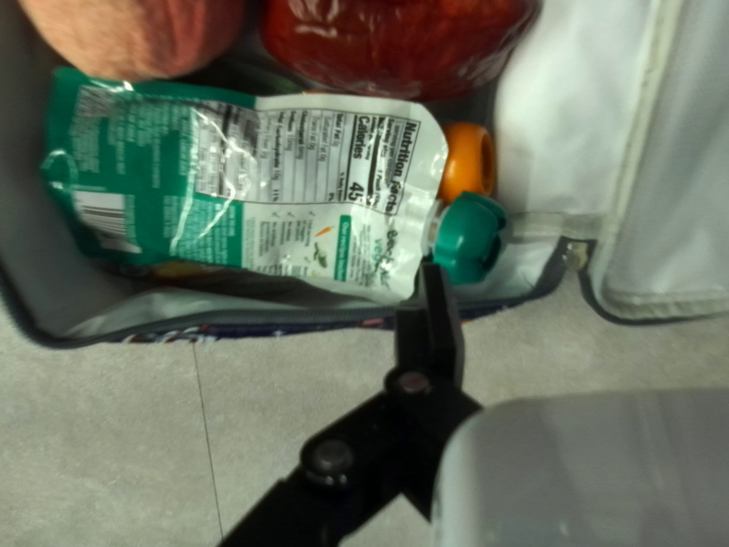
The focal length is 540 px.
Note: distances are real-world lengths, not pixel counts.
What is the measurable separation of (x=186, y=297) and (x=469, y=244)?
0.359 feet

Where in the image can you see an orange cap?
[468, 160]

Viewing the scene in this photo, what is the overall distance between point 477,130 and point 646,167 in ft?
0.238

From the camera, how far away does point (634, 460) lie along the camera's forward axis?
0.237 feet

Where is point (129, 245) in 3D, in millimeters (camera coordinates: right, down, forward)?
(-88, -10, 205)

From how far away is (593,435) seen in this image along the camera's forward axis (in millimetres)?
76

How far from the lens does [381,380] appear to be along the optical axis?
0.318 meters

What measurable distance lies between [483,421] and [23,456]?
350mm

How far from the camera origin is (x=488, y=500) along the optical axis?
0.070 metres

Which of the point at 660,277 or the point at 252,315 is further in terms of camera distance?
the point at 660,277

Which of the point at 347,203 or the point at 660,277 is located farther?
the point at 660,277

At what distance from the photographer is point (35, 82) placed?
18.7 cm

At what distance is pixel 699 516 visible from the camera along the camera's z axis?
0.212 feet

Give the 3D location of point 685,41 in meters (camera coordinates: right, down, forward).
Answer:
(0.113, -0.082, 0.190)

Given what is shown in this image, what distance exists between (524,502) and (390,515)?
337 mm

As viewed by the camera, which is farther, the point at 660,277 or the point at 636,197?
the point at 660,277

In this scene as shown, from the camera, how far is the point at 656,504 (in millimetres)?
66

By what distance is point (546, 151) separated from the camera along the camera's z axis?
0.207 meters
